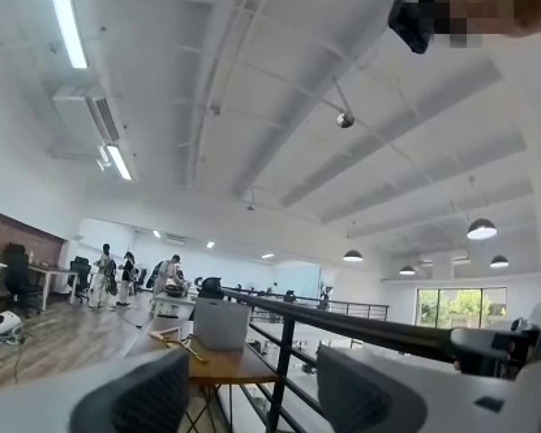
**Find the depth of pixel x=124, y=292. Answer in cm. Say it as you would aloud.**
Four hundred twelve centimetres

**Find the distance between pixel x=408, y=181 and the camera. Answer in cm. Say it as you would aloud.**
Four hundred nine centimetres

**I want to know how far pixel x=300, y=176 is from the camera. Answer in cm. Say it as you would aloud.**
Four hundred sixty-seven centimetres

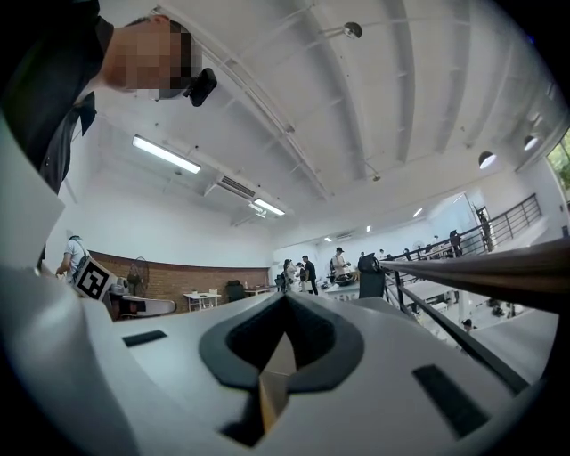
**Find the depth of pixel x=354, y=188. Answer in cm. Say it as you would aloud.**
Three hundred ninety-six centimetres

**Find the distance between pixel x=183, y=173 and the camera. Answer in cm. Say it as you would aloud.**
Two hundred forty centimetres

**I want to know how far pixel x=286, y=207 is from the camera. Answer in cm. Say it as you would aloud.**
Four hundred sixty-two centimetres

